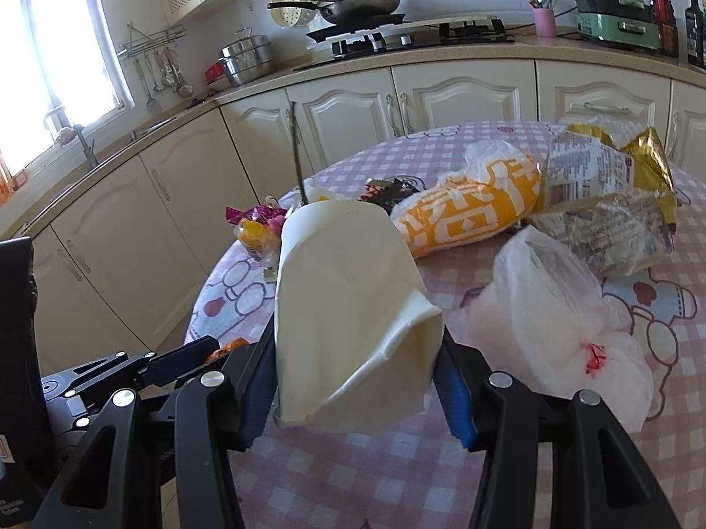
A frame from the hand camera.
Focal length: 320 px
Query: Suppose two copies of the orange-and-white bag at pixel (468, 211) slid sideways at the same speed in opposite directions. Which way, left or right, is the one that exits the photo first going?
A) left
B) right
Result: B
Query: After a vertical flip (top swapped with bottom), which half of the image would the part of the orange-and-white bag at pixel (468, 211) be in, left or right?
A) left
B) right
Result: B
